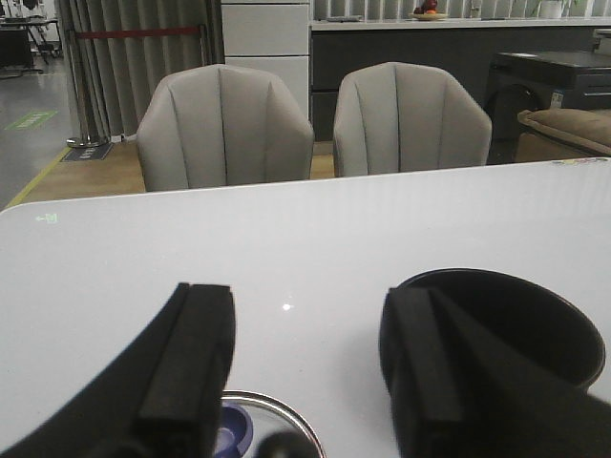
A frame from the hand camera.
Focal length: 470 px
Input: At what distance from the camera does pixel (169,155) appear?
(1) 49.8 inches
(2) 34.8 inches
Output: 1
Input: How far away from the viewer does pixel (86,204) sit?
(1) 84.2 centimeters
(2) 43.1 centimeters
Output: 1
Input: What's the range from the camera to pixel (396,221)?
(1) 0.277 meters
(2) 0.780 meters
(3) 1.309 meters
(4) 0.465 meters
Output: 2
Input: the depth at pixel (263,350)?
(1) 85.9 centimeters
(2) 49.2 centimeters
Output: 2
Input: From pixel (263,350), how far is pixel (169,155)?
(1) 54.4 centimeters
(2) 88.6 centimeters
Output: 2
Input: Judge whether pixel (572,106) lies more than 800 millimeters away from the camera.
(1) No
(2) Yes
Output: 2
